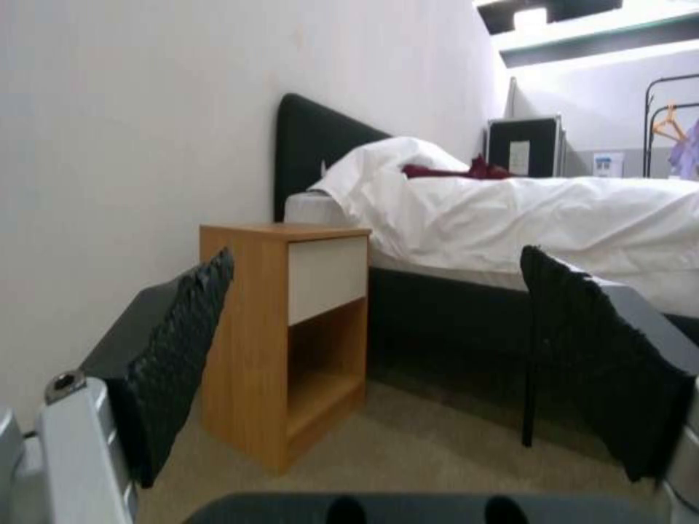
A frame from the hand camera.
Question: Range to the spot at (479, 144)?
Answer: approximately 157.9 in

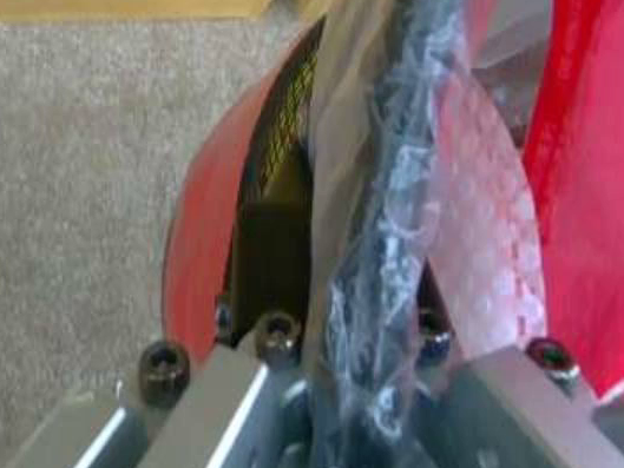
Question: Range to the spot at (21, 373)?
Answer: approximately 15.0 in

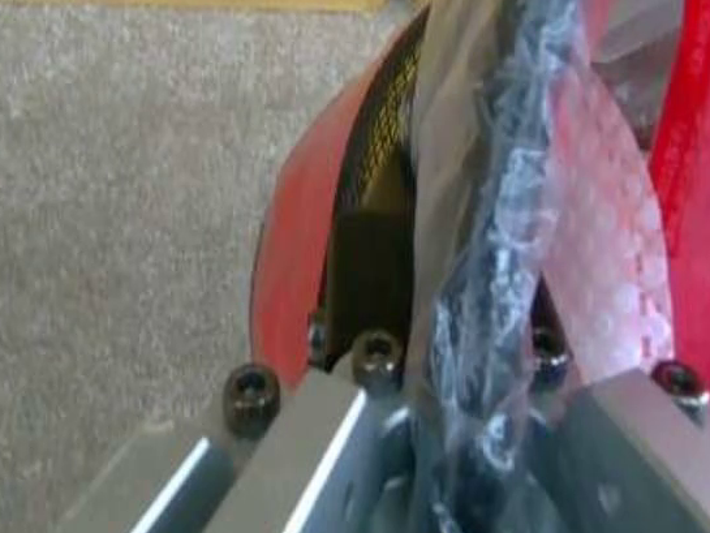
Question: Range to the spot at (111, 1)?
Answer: approximately 17.7 in

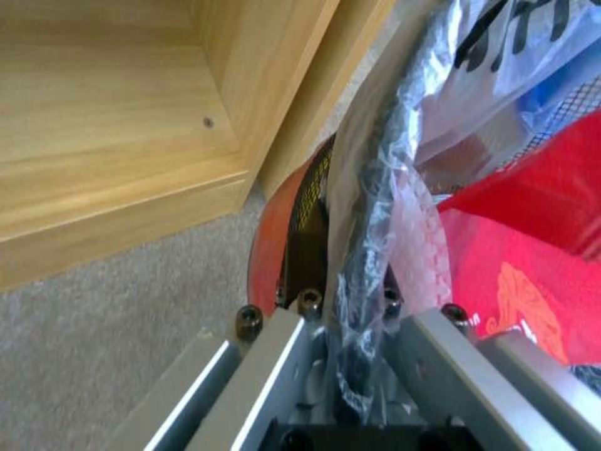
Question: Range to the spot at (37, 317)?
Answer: approximately 13.0 in

